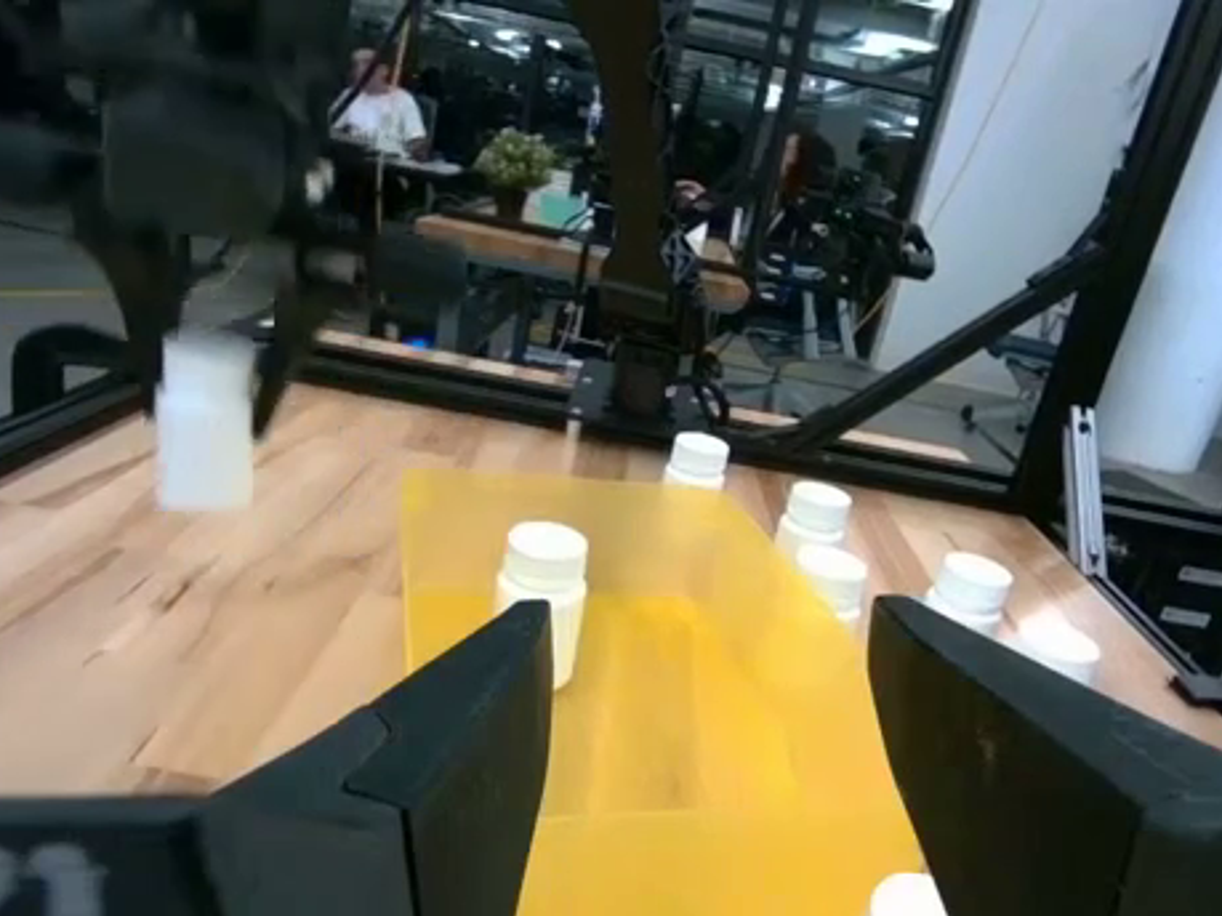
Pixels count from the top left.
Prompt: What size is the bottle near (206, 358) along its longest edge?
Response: 2.9 inches

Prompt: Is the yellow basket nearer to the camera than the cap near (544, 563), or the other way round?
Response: The yellow basket

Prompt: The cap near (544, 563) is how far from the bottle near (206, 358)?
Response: 6.2 inches

